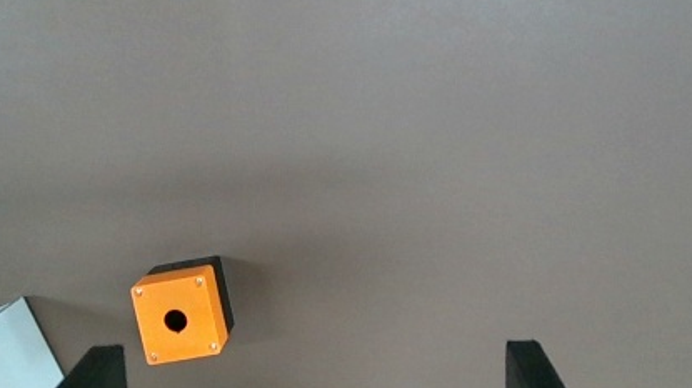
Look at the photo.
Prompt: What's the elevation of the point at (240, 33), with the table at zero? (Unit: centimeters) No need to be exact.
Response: about 0 centimeters

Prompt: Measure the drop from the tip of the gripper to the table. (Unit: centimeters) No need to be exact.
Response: about 48 centimeters

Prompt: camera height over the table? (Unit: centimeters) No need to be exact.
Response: about 64 centimeters

